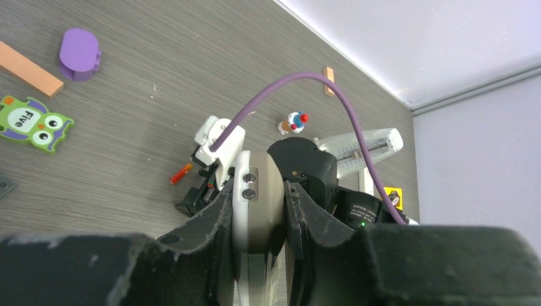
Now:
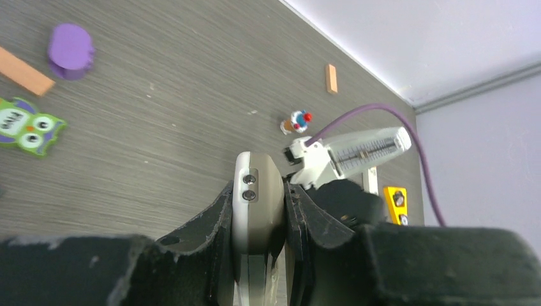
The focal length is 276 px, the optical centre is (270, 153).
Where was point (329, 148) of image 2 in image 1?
[325, 148]
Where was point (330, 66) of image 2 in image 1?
[328, 69]
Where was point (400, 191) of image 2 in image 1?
[395, 191]
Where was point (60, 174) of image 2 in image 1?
[68, 169]
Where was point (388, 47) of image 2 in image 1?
[385, 50]
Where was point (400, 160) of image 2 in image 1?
[396, 161]
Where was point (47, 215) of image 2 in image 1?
[56, 207]
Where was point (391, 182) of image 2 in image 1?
[386, 182]
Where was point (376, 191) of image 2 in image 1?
[372, 191]
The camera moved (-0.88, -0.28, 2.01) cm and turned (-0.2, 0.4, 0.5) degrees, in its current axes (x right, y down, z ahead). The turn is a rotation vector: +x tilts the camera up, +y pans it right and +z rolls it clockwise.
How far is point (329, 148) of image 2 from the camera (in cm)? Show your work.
In image 1: (325, 148)
Lens distortion: small
With the camera's turn undone = (325, 148) rotated by (0.2, -0.4, -0.5) degrees = (323, 147)
Disparity in x = 323 − 329 = -6 px, too small to triangulate
Depth ≈ 54.4 cm
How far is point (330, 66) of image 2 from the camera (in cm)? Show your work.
In image 1: (328, 69)
Lens distortion: small
With the camera's turn undone = (328, 69) rotated by (0.2, -0.4, -0.5) degrees = (325, 68)
Disparity in x = 325 − 330 = -5 px, too small to triangulate
Depth ≈ 71.1 cm
